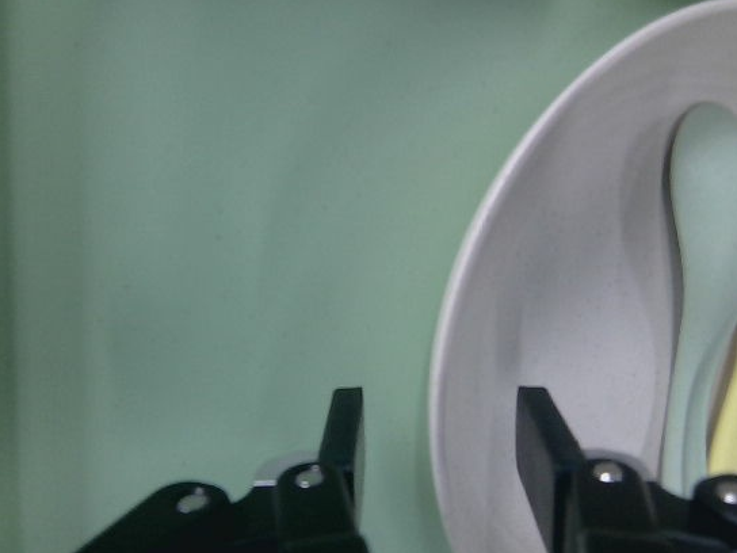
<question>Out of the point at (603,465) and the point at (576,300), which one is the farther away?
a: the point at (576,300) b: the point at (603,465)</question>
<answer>a: the point at (576,300)</answer>
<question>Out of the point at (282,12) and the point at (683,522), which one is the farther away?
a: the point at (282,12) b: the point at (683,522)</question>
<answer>a: the point at (282,12)</answer>
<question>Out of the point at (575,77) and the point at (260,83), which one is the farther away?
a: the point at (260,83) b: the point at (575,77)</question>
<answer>b: the point at (575,77)</answer>
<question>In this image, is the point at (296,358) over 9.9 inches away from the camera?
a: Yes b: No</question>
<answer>b: No</answer>
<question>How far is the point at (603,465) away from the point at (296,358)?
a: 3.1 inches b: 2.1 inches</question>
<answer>a: 3.1 inches</answer>
